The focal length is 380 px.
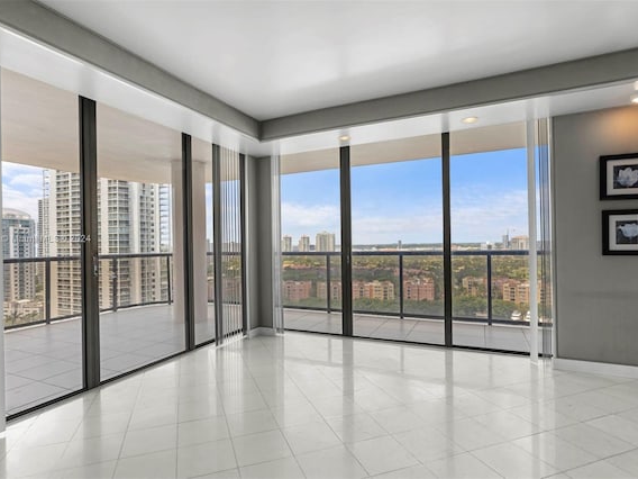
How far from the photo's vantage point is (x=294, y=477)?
198cm

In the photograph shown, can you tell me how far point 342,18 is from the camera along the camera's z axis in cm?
241

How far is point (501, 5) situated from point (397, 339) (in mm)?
3634

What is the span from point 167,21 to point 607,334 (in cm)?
443

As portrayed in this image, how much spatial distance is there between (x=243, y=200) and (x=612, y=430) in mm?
4258

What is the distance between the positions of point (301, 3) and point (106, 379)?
337cm

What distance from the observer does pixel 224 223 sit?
4.67 meters

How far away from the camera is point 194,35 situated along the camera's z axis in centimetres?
254

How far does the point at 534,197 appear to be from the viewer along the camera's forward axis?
384 cm

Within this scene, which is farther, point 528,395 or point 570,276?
point 570,276

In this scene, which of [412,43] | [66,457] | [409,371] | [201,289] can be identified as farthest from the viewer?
[201,289]

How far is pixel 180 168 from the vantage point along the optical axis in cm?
430

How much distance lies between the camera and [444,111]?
11.5ft

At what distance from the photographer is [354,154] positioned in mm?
5023

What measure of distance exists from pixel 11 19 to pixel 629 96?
14.5 ft

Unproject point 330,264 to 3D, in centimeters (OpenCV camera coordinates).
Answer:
(17, 37, 545)

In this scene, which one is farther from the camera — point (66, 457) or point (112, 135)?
point (112, 135)

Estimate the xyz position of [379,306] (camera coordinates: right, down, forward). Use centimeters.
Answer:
(83, 92, 523)

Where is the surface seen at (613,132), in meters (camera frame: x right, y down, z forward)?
(2.67, -0.97, 3.51)

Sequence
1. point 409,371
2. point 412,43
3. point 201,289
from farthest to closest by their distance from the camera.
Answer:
1. point 201,289
2. point 409,371
3. point 412,43

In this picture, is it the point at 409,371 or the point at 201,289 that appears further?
the point at 201,289

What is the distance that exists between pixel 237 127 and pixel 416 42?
6.75ft

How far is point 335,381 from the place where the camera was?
335cm
